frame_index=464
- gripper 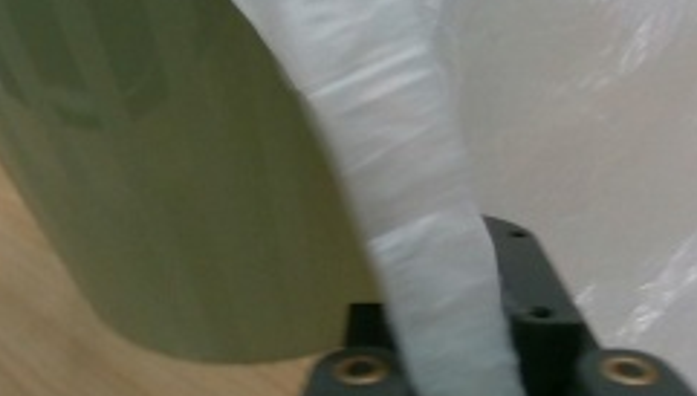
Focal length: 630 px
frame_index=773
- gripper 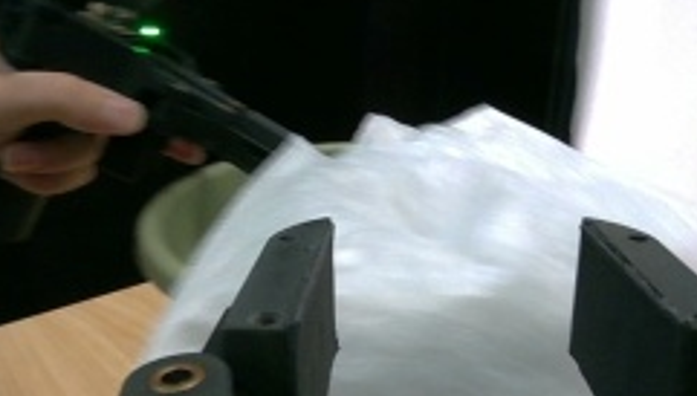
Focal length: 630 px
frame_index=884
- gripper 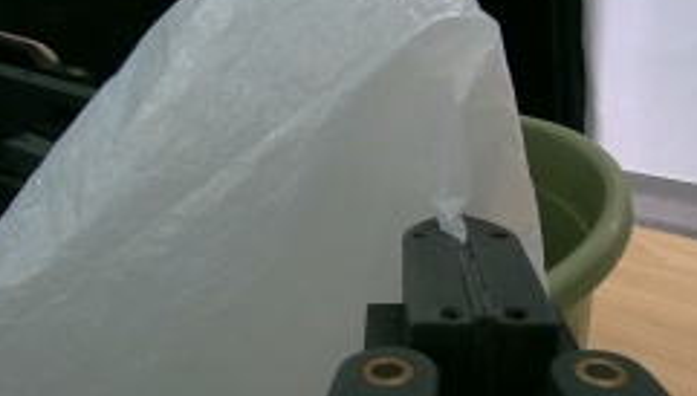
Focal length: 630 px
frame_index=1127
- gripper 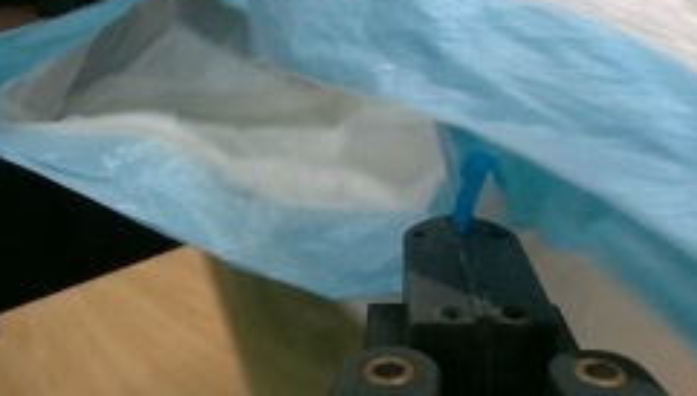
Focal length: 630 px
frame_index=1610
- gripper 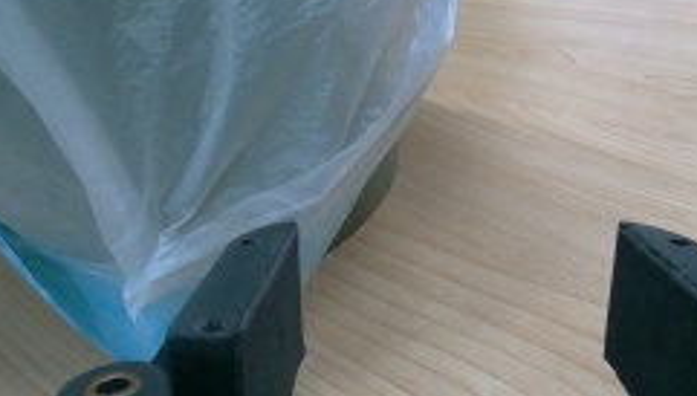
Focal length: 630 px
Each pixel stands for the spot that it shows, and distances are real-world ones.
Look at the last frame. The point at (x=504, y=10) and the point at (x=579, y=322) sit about 10 inches from each other.
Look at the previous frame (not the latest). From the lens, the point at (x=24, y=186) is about 47 inches away.
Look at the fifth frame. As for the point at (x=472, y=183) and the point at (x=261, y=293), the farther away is the point at (x=472, y=183).
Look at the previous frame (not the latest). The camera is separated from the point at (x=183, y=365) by 17 inches.
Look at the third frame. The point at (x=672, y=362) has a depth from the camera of 16 inches.
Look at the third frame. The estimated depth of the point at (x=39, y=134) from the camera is 9 inches.
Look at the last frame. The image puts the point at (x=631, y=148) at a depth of 10 inches.
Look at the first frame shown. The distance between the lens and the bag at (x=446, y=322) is 3 inches.
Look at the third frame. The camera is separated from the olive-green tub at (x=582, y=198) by 11 inches.
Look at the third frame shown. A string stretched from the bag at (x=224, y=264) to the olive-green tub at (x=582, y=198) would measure 7 inches.
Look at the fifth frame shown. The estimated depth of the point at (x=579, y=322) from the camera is 8 inches.
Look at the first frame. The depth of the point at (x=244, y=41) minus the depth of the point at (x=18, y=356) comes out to -3 inches.
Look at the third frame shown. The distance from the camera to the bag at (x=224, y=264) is 5 inches.
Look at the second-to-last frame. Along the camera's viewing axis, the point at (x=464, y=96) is 4 inches out.
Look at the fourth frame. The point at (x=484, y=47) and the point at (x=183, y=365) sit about 15 inches from each other.
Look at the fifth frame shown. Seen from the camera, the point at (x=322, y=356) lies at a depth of 8 inches.
